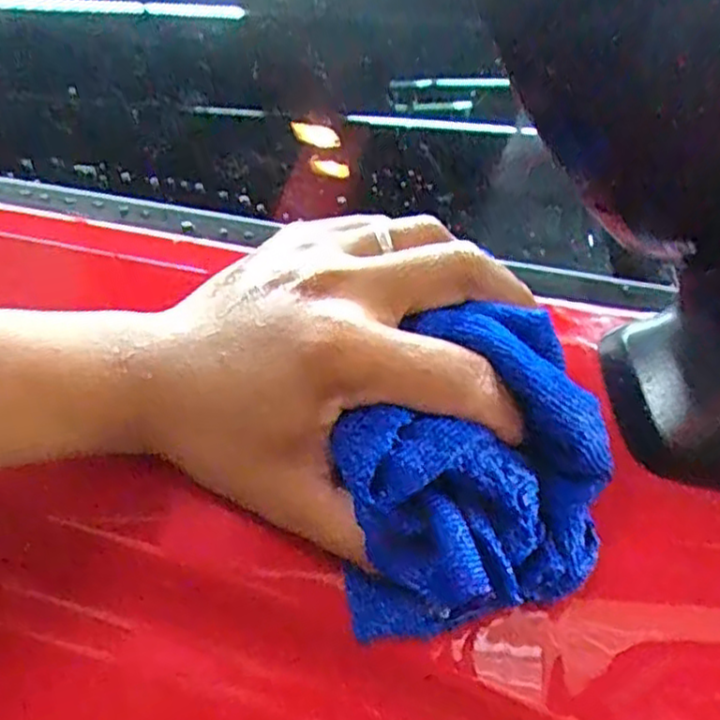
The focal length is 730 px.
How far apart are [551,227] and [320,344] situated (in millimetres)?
228

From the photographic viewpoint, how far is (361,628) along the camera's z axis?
0.27 meters

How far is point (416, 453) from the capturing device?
0.764ft

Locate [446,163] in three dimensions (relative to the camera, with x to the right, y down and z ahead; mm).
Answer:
(46, -104, 385)

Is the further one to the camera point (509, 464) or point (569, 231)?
point (569, 231)

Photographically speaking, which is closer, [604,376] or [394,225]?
[394,225]

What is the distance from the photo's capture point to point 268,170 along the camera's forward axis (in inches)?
16.08

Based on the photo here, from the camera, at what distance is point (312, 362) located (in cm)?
23.7

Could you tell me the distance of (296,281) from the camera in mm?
258

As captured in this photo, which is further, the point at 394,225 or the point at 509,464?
the point at 394,225

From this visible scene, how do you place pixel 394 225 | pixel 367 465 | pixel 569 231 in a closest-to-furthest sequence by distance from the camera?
pixel 367 465 < pixel 394 225 < pixel 569 231

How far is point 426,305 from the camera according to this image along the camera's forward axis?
25.6cm

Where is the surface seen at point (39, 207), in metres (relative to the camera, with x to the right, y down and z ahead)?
(-0.180, -0.086, 0.409)

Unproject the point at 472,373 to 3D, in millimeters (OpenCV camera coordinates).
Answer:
(37, 4, 239)

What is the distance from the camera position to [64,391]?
25.2 centimetres

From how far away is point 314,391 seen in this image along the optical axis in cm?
23.9

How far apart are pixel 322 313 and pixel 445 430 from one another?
5.7 cm

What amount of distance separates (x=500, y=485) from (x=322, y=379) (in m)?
0.07

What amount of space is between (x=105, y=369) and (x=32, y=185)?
0.20m

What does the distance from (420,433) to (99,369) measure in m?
0.12

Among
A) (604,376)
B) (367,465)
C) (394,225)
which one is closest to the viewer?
(367,465)

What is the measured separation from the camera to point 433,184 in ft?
1.30
